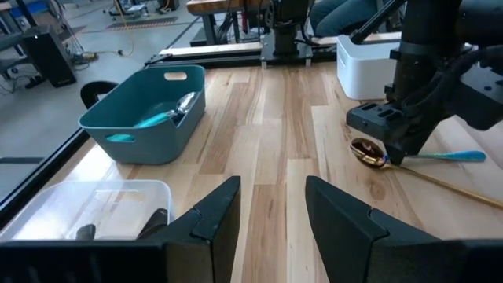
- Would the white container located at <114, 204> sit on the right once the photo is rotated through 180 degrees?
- yes
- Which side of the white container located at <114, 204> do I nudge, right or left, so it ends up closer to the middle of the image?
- left
